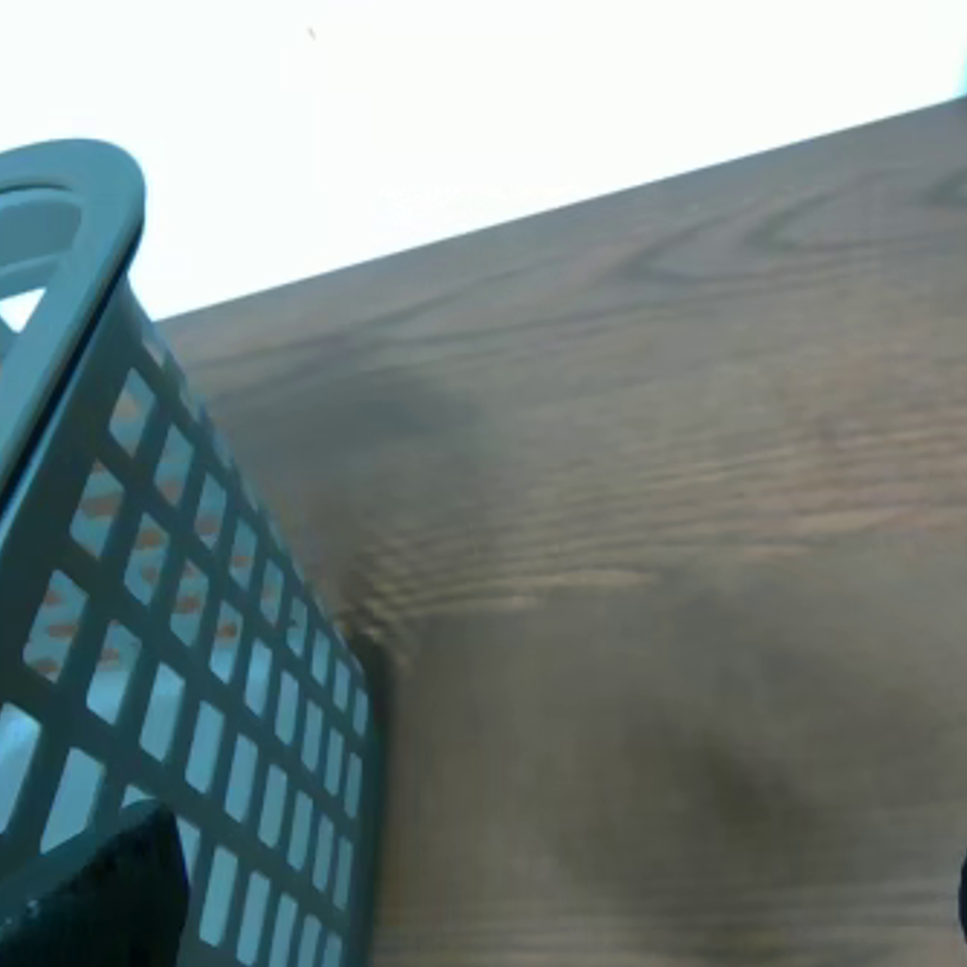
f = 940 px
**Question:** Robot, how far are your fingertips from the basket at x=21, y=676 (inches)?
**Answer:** 6 in

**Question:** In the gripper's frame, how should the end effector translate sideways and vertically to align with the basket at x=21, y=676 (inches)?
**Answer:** left by 5 in and down by 2 in

